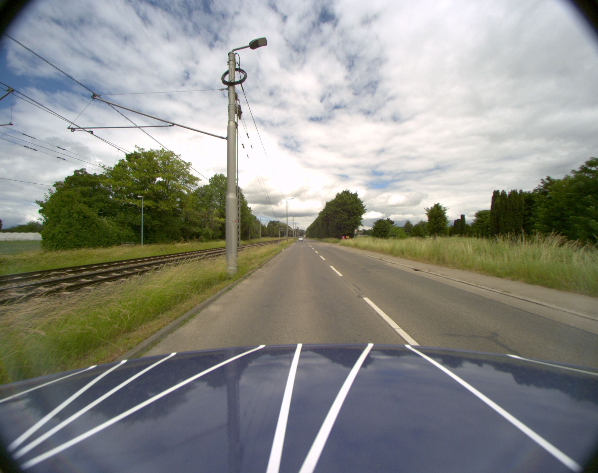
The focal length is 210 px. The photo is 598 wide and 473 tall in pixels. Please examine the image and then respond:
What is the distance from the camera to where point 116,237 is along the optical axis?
83.0ft

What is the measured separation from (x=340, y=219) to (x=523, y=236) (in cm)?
3566

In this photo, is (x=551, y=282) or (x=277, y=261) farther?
(x=277, y=261)

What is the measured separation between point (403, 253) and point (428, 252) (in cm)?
298

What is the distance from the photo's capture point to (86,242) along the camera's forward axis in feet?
66.6

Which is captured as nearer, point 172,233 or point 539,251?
point 539,251

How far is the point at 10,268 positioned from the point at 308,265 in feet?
53.2

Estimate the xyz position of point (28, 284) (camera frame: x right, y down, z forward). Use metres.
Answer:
(-10.35, 1.74, 8.01)

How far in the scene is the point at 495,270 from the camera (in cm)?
801

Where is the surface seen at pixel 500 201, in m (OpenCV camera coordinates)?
(15.17, -2.82, 15.91)

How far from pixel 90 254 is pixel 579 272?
2566 centimetres

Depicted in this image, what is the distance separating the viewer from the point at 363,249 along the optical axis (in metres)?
23.9

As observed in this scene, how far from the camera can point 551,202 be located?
1163 cm

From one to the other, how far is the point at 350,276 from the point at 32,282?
12515 millimetres

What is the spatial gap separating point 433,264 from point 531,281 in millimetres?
4648

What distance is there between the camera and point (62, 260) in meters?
14.0

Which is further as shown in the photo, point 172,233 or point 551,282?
point 172,233

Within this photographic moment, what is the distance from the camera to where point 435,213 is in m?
23.3

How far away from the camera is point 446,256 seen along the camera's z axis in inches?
419

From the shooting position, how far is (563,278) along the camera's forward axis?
5904 millimetres

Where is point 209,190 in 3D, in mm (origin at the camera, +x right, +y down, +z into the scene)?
(-23461, -12434, 54173)

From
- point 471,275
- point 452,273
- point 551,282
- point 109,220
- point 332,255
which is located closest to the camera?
point 551,282

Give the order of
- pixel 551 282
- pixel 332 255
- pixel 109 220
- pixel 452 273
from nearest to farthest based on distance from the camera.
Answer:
pixel 551 282, pixel 452 273, pixel 332 255, pixel 109 220
